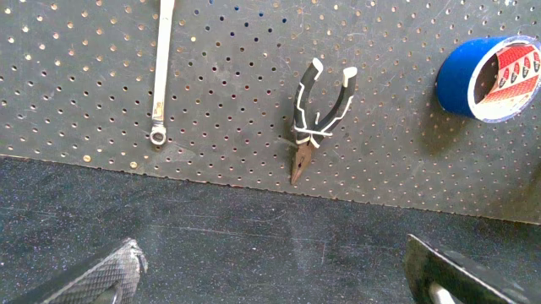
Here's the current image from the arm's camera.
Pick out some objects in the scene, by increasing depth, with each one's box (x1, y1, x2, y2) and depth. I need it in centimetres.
blue tape roll: [436, 35, 541, 123]; 31.7 cm
silver wrench: [150, 0, 175, 145]; 32.4 cm
needle nose pliers: [291, 58, 358, 185]; 33.0 cm

